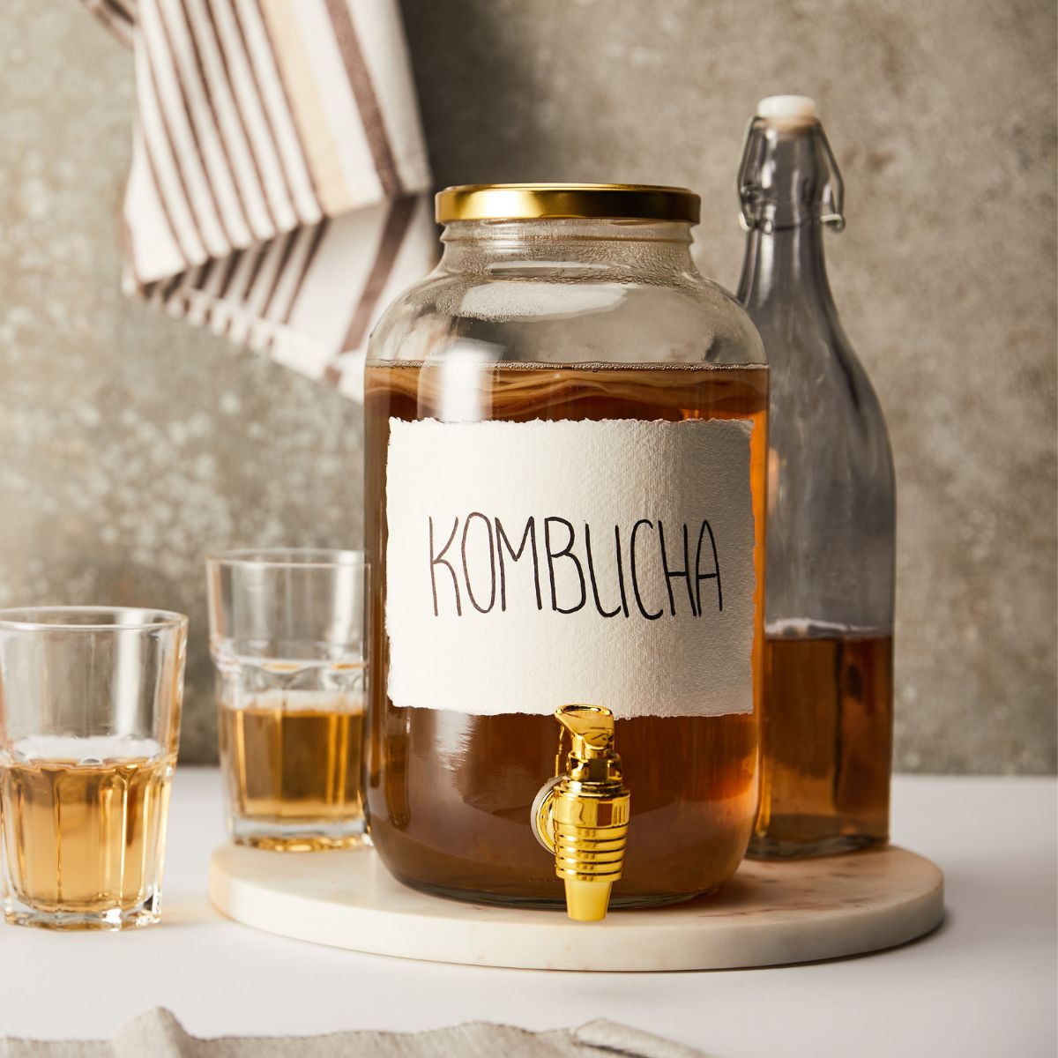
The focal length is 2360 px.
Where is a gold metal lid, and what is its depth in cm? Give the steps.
Pixel: (565, 201)
Endpoints: (435, 201), (700, 201)
Apparent size = 700 - 435 = 265 px
Real size: about 10.4 cm
Distance = focal length * real size / apparent size = 2360 * 10.4 / 265 = 92.6 cm
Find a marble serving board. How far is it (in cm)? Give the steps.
Pixel: (622, 941)
Endpoints: (215, 904), (940, 920)
Apparent size = sqrt((940 - 215)^2 + (920 - 904)^2) = 725 px
Real size: about 28.9 cm
Distance = focal length * real size / apparent size = 2360 * 28.9 / 725 = 94.1 cm
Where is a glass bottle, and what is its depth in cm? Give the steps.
Pixel: (818, 509)
Endpoints: (792, 96), (839, 847)
Apparent size = sqrt((839 - 792)^2 + (847 - 96)^2) = 752 px
Real size: about 34.3 cm
Distance = focal length * real size / apparent size = 2360 * 34.3 / 752 = 107.6 cm
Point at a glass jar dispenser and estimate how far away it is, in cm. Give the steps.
Pixel: (566, 555)
Endpoints: (561, 904), (566, 184)
Apparent size = sqrt((566 - 561)^2 + (904 - 184)^2) = 720 px
Real size: about 28.3 cm
Distance = focal length * real size / apparent size = 2360 * 28.3 / 720 = 92.8 cm
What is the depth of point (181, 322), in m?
1.38
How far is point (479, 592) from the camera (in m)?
0.92
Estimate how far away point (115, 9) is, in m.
1.34
